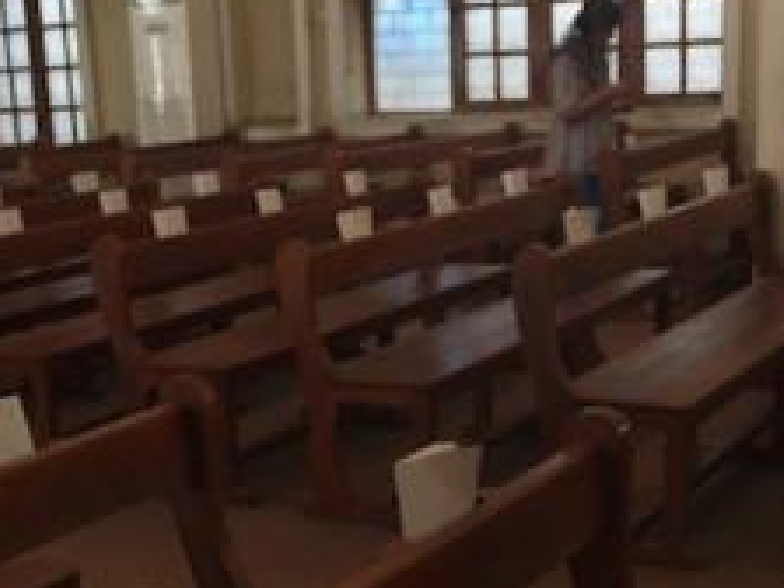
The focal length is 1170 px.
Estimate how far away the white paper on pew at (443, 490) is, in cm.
155.9
